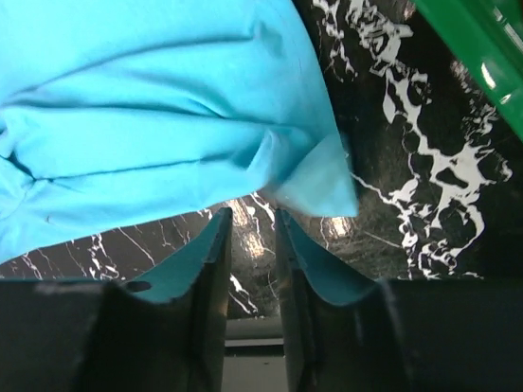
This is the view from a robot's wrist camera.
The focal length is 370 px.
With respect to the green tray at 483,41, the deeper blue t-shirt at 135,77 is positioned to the left in the frame.
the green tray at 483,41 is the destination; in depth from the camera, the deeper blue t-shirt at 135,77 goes closer
